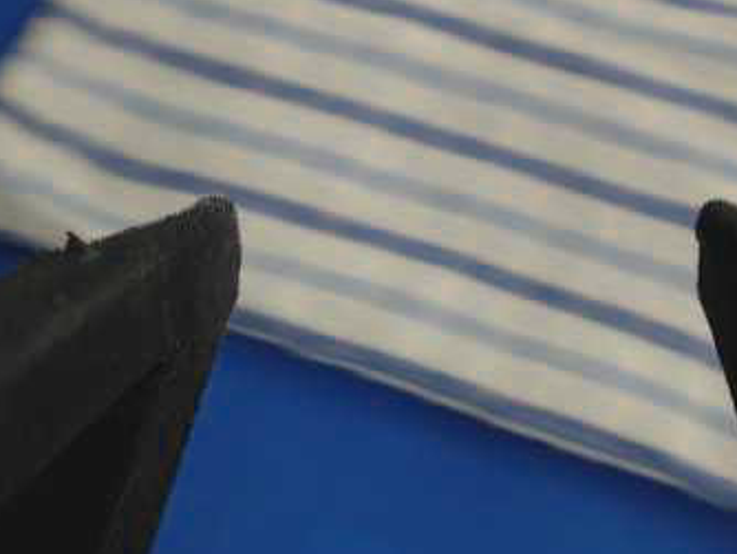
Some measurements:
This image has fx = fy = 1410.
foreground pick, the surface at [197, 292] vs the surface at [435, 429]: The surface at [197, 292].
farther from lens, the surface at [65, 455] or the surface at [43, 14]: The surface at [43, 14].
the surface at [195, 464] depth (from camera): 284 mm.
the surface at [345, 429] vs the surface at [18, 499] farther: The surface at [345, 429].
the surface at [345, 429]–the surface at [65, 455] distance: 148 mm.
